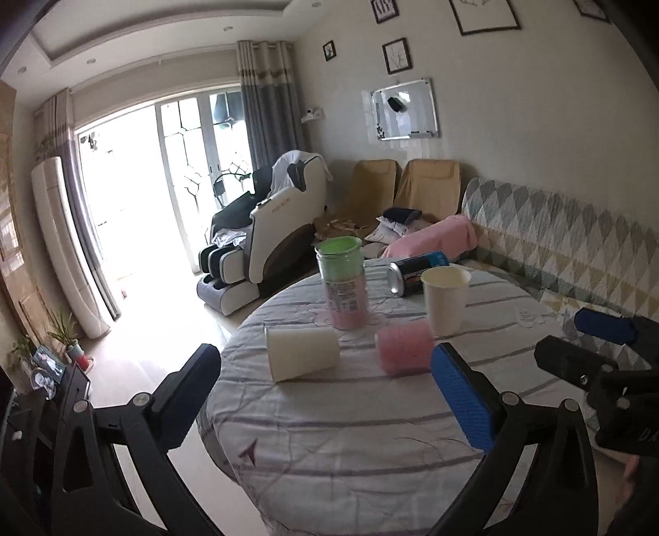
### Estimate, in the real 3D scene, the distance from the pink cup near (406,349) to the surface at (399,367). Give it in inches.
About 1.1 inches

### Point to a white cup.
(302,353)

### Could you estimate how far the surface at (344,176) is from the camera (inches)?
About 97.8 inches

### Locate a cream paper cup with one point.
(445,298)

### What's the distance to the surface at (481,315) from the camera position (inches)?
About 14.1 inches

